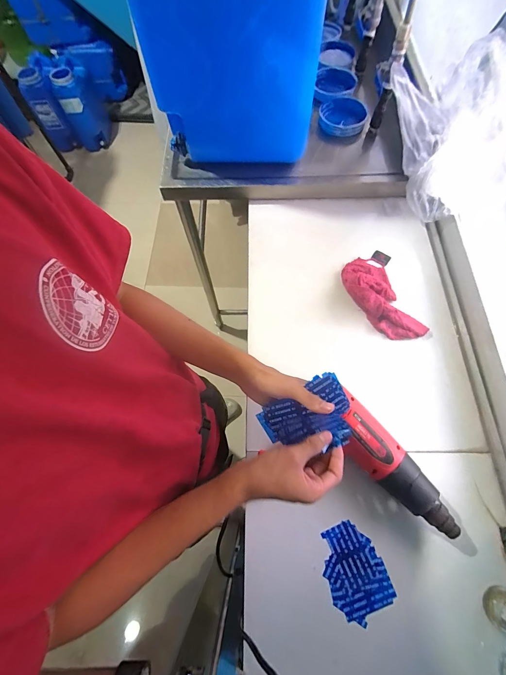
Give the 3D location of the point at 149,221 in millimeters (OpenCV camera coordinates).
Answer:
(-730, -823, 2064)

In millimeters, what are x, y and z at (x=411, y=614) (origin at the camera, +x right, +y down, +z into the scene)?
(233, 408, 430)

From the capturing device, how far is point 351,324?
60.8cm

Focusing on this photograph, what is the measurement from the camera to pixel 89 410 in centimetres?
23.8

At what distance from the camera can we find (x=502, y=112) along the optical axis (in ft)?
1.64

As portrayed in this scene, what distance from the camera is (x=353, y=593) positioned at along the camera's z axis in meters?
0.44

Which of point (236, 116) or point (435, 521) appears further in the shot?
point (236, 116)

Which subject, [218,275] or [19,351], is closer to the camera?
[19,351]

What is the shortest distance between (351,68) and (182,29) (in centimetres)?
58.7

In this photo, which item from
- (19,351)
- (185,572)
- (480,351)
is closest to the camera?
(19,351)

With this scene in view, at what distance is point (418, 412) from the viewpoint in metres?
0.54

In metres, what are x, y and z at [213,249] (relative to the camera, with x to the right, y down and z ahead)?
(-0.236, -0.532, 1.760)

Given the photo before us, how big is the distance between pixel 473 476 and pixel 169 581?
1157mm

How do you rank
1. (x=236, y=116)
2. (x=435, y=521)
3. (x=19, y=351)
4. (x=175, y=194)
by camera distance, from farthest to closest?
(x=175, y=194)
(x=236, y=116)
(x=435, y=521)
(x=19, y=351)

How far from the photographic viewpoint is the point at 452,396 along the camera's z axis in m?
0.55

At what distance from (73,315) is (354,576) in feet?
1.74

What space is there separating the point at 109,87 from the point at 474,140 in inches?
100.71

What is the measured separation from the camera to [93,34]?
1.91m

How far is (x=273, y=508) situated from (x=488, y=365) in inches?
18.22

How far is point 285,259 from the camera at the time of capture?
0.67 m

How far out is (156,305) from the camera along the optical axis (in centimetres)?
42.9

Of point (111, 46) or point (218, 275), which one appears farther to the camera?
point (111, 46)

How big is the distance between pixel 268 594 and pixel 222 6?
37.19 inches
